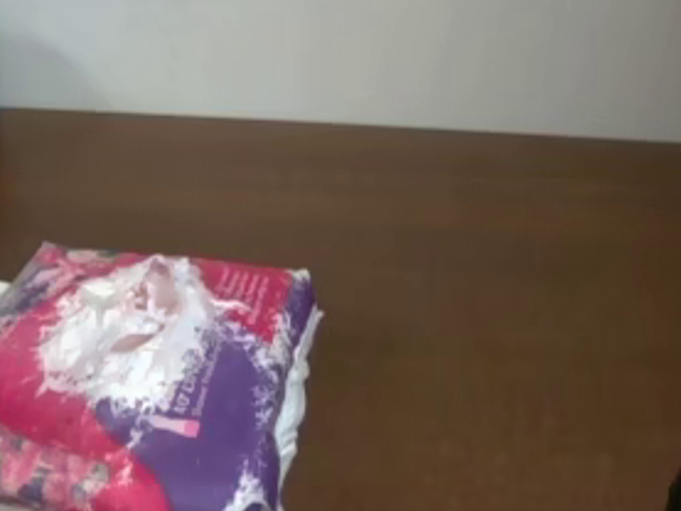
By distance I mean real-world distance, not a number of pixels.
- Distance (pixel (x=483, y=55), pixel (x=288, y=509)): 41.2 cm.
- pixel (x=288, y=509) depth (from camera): 30.9 cm.
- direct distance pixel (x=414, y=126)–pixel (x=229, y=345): 38.7 cm.
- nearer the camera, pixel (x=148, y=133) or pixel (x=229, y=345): Pixel (x=229, y=345).
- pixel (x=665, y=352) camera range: 42.1 cm.
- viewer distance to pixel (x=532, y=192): 55.9 cm.
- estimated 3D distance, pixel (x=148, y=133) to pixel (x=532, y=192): 27.9 cm.
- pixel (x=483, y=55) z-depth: 61.2 cm.
